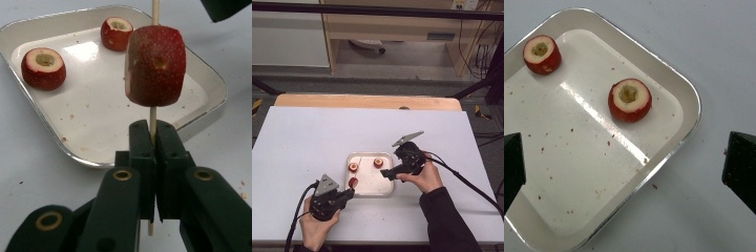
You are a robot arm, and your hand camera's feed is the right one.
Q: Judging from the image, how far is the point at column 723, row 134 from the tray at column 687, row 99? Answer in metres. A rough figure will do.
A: 0.04 m
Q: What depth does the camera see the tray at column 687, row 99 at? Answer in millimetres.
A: 168 mm
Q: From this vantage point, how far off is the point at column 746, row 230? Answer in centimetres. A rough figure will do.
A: 15 cm
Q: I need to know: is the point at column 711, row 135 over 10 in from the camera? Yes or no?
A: no
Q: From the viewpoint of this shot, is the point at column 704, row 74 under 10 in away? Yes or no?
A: yes
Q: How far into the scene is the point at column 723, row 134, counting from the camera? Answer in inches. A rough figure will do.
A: 7 in
